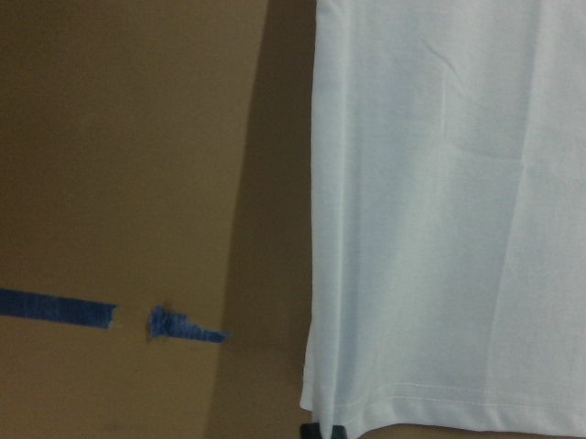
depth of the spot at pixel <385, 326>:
20.9 cm
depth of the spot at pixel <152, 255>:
18.1 cm
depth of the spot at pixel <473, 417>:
22.5 cm
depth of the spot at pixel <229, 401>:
18.9 cm
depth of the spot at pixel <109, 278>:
17.7 cm
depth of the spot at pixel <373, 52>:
21.1 cm
